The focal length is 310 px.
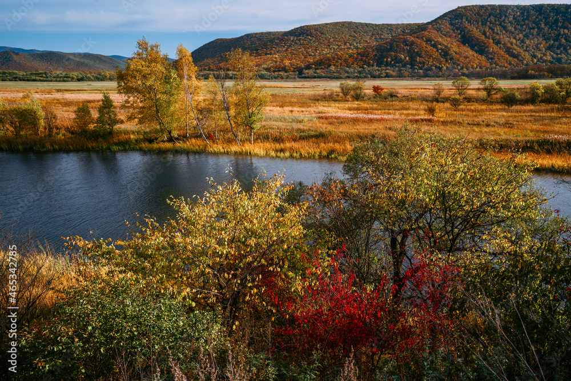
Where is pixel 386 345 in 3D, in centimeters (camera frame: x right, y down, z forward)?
(204, 313, 630)

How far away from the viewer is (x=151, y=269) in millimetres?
6820

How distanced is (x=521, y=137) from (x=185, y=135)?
37.6 meters

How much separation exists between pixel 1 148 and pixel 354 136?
39247 mm

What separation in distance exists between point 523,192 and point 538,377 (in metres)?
6.79

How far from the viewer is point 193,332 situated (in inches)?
221

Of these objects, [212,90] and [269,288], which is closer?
[269,288]

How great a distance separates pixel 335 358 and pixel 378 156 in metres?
8.88

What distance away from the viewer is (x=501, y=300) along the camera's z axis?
6012 millimetres

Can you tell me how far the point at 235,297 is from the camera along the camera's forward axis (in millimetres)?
7570

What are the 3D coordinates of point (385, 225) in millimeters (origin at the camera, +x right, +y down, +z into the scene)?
(3316, 1178, 10344)

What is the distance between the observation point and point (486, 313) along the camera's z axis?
4.96m

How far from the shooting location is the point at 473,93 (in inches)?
2798

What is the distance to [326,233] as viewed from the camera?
32.2 ft

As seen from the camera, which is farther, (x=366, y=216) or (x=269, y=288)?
(x=366, y=216)

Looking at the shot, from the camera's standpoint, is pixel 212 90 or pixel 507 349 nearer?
pixel 507 349

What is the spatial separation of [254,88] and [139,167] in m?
14.4

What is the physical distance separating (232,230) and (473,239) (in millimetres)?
7702

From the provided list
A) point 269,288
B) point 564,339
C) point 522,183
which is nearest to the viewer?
point 564,339

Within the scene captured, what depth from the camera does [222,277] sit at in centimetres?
753

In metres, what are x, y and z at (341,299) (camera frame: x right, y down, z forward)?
(1.20, 2.33, 6.65)

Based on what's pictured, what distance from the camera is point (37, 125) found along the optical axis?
3772 cm

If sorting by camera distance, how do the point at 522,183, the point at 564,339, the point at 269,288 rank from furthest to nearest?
the point at 522,183 → the point at 269,288 → the point at 564,339
